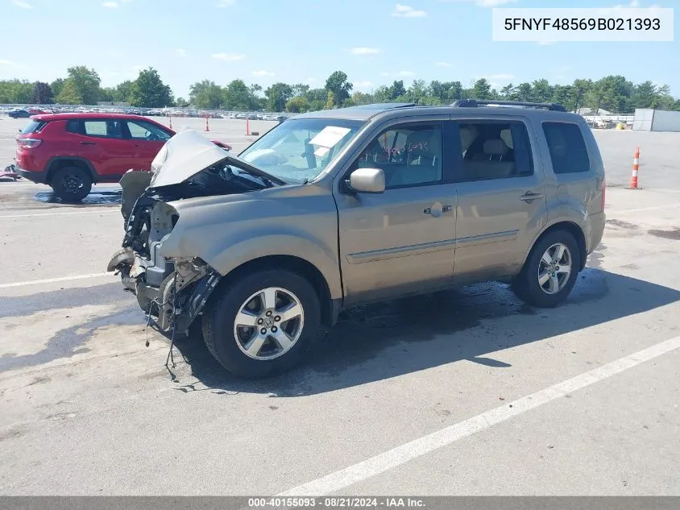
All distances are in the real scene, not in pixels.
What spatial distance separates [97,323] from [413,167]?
3.14 m

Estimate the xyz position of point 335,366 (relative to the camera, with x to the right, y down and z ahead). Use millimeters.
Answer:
(-34, 857, 4484)

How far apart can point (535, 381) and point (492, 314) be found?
1486 mm

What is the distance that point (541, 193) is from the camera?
5553 mm

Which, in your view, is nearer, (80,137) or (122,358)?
(122,358)

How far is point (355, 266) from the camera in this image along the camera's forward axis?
179 inches

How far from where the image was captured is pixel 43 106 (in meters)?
62.0

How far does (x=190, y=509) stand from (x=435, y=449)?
4.54 ft

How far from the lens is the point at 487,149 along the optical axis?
5319 mm

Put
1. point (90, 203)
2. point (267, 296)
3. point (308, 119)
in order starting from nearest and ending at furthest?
point (267, 296) → point (308, 119) → point (90, 203)

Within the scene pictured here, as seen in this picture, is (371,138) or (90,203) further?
(90,203)

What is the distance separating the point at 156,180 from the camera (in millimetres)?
4313

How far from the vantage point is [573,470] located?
3.19 metres

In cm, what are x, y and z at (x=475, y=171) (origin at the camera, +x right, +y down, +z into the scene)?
(120, -74, 519)

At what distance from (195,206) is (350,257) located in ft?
4.05

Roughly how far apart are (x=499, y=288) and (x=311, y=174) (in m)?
3.02

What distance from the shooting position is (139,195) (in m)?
5.30

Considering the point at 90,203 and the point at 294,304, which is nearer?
the point at 294,304

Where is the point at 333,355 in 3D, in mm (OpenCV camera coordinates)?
(-48, 807, 4695)

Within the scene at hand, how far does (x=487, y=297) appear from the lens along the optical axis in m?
6.26

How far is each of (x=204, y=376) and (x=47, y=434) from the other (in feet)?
3.62

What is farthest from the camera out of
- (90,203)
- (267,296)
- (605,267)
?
(90,203)

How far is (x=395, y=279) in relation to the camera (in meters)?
4.79
